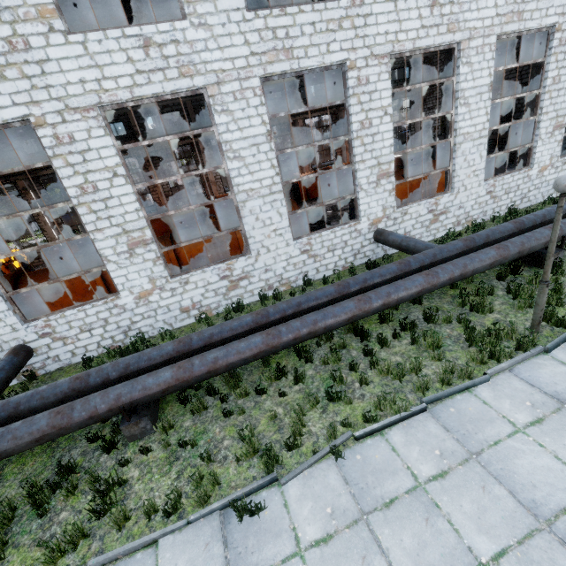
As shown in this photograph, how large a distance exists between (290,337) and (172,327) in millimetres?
5571

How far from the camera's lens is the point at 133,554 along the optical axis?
429 cm

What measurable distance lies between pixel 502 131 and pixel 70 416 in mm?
29269

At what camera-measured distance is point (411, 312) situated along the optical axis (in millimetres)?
8156

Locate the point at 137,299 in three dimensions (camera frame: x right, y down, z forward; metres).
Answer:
(-4.86, 0.55, 9.45)

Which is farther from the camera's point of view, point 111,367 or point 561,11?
point 561,11

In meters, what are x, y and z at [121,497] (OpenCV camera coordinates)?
(-2.91, 3.87, 5.11)

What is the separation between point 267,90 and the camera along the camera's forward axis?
24.6 m

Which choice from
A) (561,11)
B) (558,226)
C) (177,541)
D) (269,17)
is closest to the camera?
(177,541)

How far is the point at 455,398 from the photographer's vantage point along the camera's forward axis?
547 cm

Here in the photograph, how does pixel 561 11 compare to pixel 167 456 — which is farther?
pixel 561 11

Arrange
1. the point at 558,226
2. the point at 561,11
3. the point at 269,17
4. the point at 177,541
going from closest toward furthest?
the point at 177,541, the point at 558,226, the point at 269,17, the point at 561,11

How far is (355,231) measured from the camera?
11.2 metres

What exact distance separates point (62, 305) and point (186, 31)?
10619 millimetres

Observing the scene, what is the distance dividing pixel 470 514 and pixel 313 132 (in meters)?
50.0

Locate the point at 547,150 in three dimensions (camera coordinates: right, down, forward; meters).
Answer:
(12.00, -5.99, 12.82)

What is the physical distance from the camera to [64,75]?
7.01 m

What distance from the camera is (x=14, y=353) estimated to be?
840 centimetres

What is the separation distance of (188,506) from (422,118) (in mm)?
13271

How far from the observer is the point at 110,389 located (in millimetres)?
5844

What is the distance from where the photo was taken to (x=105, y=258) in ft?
28.6

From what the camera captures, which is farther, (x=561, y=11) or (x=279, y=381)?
(x=561, y=11)

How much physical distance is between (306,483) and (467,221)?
12895mm
